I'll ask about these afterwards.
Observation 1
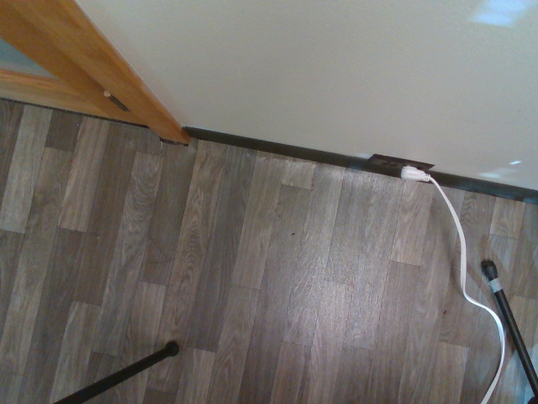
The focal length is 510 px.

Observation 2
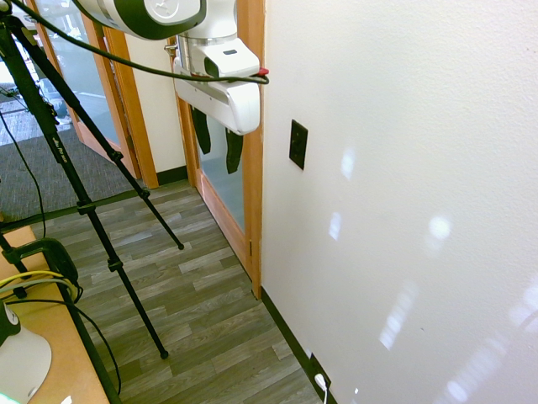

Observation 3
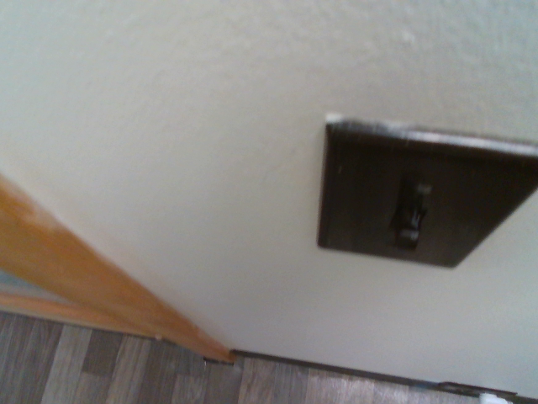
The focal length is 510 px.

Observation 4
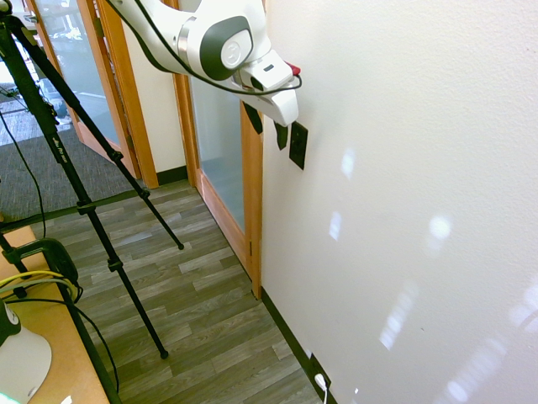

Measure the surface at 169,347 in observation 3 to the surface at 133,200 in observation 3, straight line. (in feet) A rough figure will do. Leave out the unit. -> 4
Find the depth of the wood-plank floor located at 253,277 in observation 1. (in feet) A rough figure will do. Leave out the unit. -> 4
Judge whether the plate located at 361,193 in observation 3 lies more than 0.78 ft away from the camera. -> No.
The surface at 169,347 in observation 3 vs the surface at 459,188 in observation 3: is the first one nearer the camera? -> No.
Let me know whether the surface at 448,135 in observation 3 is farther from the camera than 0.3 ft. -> Yes.
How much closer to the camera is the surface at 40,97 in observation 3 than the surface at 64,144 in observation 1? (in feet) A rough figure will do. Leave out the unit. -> 4
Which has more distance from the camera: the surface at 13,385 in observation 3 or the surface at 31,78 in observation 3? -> surface at 13,385 in observation 3
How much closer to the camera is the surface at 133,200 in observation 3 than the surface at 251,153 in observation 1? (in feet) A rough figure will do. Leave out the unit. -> 4
